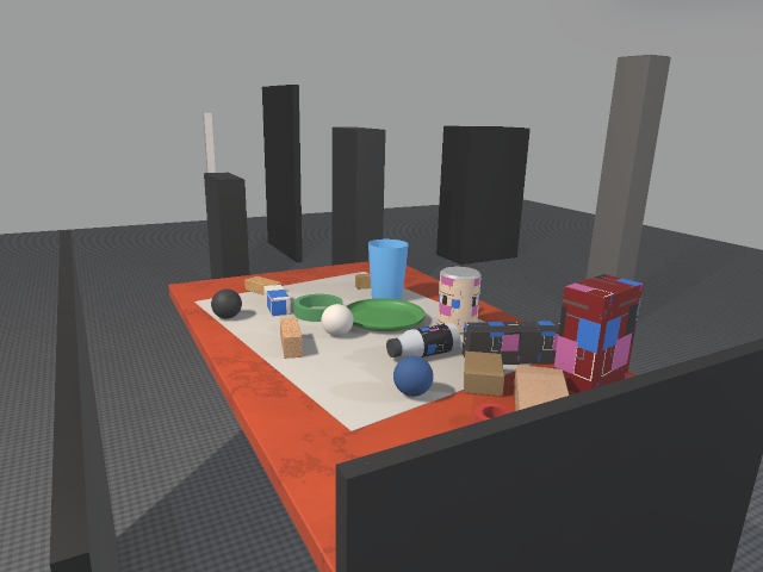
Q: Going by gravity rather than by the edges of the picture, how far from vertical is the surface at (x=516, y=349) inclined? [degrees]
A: 0 degrees
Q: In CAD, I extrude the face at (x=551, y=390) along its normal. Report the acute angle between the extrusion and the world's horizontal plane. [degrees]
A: 90 degrees
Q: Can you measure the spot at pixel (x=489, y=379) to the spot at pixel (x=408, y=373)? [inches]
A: 5 inches
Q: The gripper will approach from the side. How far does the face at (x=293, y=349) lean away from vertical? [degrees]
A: 0 degrees
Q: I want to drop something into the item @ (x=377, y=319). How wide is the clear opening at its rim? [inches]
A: 6 inches
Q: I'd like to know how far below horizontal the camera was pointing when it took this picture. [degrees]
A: 18 degrees
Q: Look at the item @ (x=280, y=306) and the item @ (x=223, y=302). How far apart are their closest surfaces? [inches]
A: 2 inches
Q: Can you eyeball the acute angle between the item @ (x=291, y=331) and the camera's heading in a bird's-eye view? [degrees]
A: 14 degrees
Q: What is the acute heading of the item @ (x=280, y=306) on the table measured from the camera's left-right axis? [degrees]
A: 69 degrees
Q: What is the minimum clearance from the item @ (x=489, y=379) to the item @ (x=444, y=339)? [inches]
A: 2 inches
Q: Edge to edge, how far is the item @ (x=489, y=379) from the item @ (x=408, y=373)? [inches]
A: 2 inches
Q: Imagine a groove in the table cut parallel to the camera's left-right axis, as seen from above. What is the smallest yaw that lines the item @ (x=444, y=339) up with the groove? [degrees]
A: 27 degrees
